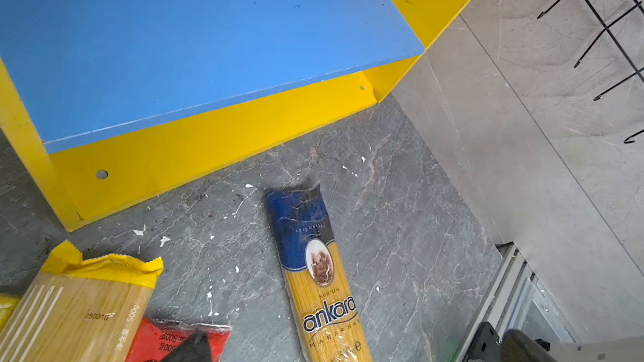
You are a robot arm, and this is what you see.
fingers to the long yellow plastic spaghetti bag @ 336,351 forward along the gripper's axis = 15.8 cm
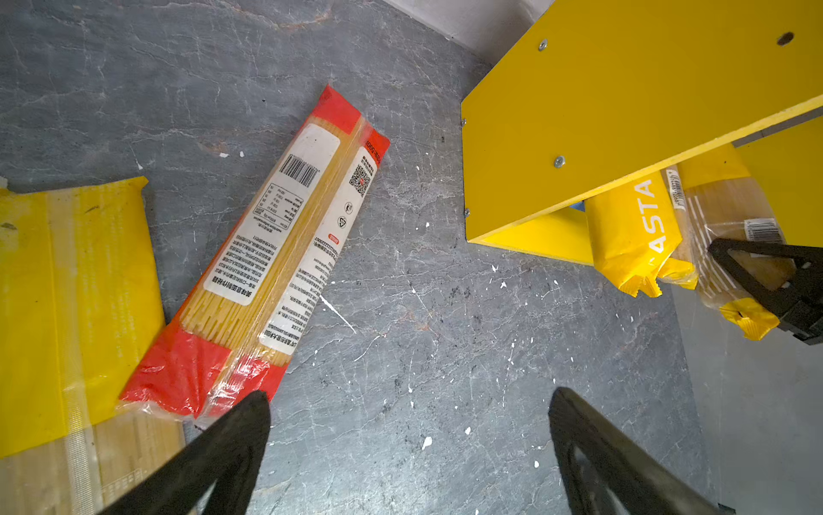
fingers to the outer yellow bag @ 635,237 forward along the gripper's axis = 13.8 cm
